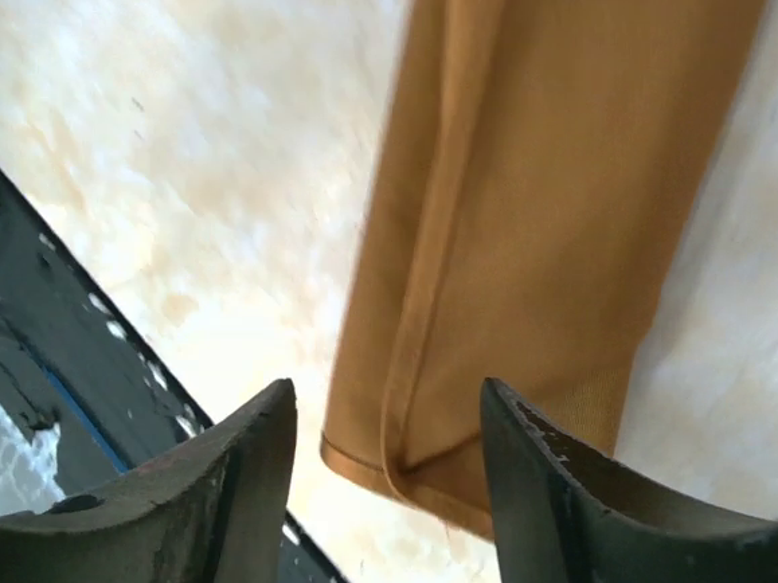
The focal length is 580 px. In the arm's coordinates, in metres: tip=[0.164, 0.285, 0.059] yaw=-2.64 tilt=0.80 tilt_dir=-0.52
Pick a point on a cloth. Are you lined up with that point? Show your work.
Cloth: pixel (567, 83)
Spot straight below the gripper: (434, 361)
Error right in the picture ≈ 0.034 m
Error up in the picture ≈ 0.076 m
Picture right, in the arm's axes = (cos(yaw), sin(yaw)) = (cos(-2.64), sin(-2.64)) = (-0.877, -0.481)
Picture up, in the arm's axes = (-sin(yaw), cos(yaw)) = (0.481, -0.877)
Move = error right × picture right + error up × picture up = 0.034 × (-0.877, -0.481) + 0.076 × (0.481, -0.877) = (0.007, -0.083) m
Goal = tip + move = (0.164, 0.285) + (0.007, -0.083) = (0.171, 0.202) m
Distance to move = √(0.007² + (-0.083)²) = 0.083 m
Lined up (within 0.02 m)? 0.083 ≥ 0.02, so no
